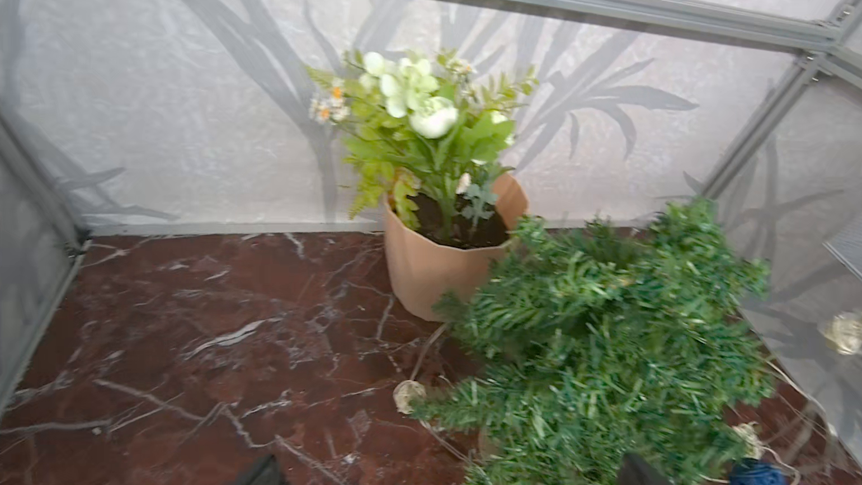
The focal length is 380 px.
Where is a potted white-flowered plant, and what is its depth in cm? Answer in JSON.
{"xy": [425, 125], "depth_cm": 37.3}
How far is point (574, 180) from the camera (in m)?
0.766
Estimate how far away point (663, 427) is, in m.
0.255
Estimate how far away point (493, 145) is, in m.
0.429
